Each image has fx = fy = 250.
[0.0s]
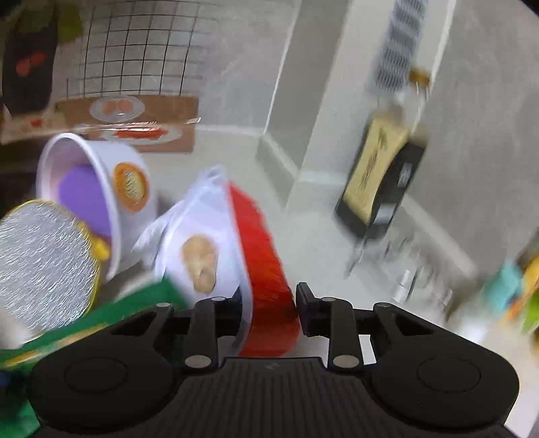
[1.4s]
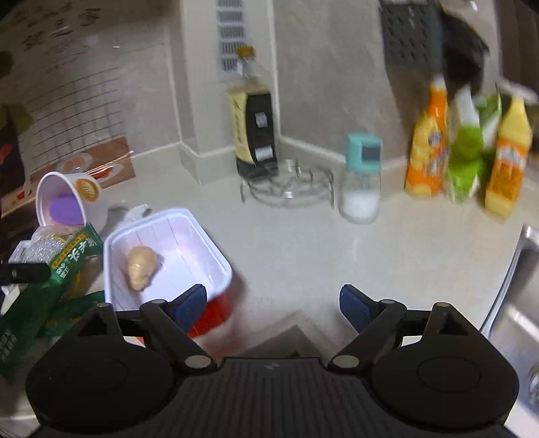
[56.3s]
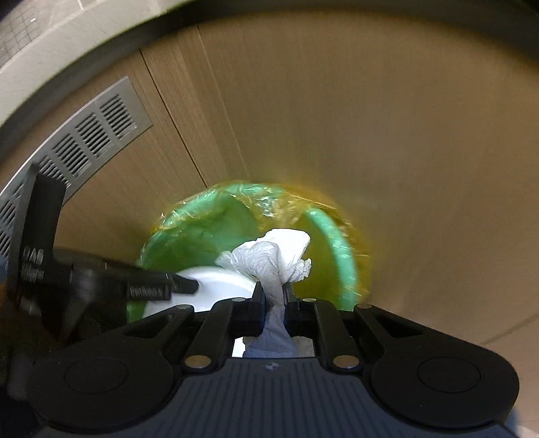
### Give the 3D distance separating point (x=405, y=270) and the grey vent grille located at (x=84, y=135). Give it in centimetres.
38.6 cm.

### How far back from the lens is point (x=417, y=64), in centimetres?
9.8 cm.

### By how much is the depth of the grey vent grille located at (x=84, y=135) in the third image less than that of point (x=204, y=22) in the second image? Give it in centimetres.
14.1 cm.

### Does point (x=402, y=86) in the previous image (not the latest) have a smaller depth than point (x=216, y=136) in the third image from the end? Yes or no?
Yes.

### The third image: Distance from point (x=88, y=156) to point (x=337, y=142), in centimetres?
27.7 cm.

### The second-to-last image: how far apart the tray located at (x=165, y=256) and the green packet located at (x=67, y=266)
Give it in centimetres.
13.5 cm.

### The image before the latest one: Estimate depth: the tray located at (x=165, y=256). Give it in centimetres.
31.3 cm.

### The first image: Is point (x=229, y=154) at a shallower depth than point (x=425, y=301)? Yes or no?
No.

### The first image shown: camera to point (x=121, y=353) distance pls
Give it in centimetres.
5.4 cm.

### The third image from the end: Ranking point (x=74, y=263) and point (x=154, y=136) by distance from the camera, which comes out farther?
Point (x=154, y=136).

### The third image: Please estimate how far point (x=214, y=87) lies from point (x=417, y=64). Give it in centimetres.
21.4 cm.

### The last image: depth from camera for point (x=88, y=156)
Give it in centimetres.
23.4 cm.

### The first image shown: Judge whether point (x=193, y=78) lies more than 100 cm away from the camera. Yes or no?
No.

